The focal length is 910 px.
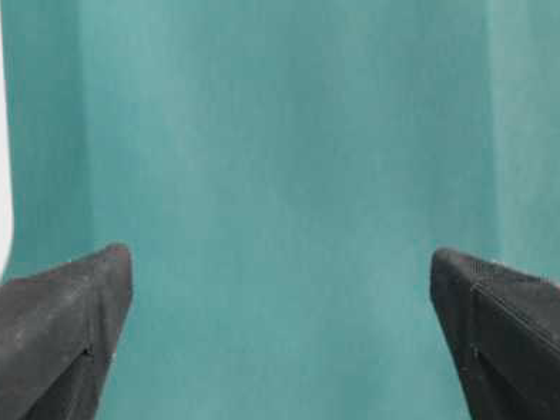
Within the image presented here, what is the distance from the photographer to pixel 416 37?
0.860 ft

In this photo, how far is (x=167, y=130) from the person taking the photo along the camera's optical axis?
0.26 metres

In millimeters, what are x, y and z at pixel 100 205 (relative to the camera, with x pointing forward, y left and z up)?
(256, 51, 1)

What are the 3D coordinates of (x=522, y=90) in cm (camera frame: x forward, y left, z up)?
(26.2, -6.9, 3.4)

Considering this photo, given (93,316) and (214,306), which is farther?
(214,306)

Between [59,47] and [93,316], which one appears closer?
[93,316]

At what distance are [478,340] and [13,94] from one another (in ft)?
0.55

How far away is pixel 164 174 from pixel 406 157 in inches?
2.72

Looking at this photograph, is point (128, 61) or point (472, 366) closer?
point (472, 366)

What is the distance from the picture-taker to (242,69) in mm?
260

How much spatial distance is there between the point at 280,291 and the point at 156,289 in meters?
0.04

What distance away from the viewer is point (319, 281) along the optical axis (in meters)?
0.26

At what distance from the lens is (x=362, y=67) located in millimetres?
261

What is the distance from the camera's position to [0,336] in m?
0.12

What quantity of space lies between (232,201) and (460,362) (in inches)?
4.77

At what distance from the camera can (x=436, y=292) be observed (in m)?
0.16

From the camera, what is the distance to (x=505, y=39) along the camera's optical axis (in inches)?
10.35

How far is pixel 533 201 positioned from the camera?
0.26m

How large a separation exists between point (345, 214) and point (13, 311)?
0.14 meters

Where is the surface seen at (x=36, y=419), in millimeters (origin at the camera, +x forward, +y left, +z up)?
(134, 36, -31)

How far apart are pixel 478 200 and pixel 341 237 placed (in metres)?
0.04
